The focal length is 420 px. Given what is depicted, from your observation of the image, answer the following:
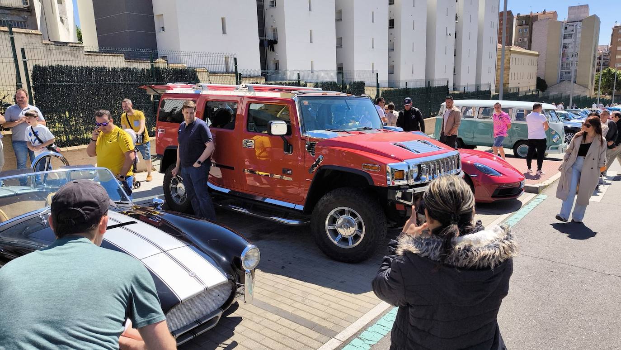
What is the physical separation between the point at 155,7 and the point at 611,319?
3061cm

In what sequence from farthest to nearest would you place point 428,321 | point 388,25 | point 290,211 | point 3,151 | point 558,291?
1. point 388,25
2. point 3,151
3. point 290,211
4. point 558,291
5. point 428,321

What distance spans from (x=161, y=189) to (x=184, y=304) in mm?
6863

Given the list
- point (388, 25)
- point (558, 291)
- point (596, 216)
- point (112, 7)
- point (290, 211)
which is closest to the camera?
point (558, 291)

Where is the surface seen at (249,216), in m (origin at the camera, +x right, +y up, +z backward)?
(-1.10, -0.74, -7.51)

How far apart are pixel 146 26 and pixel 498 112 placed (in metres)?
25.2

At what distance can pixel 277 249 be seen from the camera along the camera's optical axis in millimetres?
5934

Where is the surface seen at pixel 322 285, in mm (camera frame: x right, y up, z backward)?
(135, -1252, -4750)

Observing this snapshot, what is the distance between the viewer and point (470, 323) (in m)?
1.89

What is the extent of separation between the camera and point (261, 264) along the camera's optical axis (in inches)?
212

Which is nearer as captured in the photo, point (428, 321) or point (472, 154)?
point (428, 321)

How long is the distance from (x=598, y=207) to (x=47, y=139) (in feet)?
34.8

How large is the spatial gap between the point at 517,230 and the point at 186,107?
549cm

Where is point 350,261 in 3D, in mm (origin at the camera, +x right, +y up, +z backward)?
(503, -1086, -5285)

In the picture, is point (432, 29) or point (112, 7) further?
point (432, 29)

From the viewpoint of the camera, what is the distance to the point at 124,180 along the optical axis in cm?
628

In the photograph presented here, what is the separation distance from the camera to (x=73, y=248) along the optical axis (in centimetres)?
174

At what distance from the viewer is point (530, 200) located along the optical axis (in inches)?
338

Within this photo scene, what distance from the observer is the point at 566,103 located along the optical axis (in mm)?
57719

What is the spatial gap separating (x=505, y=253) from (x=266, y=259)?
405cm

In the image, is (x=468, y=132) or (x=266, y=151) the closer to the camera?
(x=266, y=151)

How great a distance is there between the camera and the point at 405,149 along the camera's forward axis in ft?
17.3

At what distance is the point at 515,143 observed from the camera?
1449 cm
